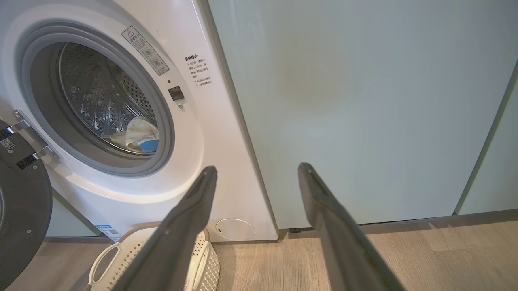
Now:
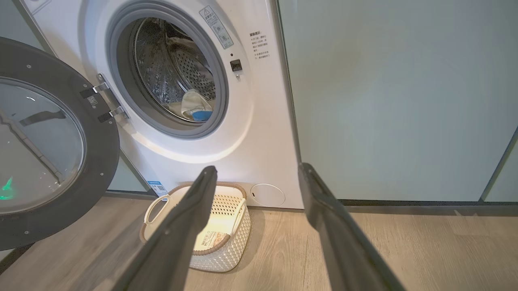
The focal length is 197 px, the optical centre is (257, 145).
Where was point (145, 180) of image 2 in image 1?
[92, 224]
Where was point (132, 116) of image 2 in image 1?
[63, 155]
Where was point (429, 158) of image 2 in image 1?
[400, 179]
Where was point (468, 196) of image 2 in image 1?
[442, 211]
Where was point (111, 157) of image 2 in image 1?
[39, 209]
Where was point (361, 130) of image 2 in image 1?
[326, 157]
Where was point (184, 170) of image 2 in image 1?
[136, 211]
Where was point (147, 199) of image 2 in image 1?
[100, 243]
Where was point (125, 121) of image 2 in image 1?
[56, 162]
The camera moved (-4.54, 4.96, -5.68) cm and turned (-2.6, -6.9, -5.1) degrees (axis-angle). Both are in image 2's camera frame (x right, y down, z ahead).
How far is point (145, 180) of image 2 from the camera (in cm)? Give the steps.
Match in image 1: (92, 224)
Lens distortion: too large to triangulate
Estimated depth ≈ 77.3 cm
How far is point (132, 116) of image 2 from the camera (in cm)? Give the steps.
Match in image 1: (63, 155)
Lens distortion: too large to triangulate
Estimated depth ≈ 57.1 cm
